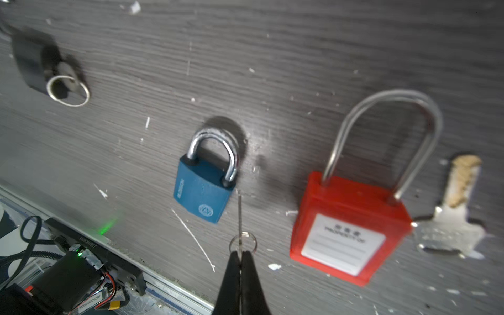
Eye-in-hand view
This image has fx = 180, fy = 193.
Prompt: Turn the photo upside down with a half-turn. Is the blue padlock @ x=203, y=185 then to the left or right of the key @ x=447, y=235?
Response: Right

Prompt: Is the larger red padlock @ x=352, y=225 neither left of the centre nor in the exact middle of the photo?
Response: Yes

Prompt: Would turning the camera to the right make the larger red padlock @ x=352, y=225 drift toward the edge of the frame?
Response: No

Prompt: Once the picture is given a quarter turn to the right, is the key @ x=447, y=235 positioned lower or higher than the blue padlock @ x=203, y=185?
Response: Lower

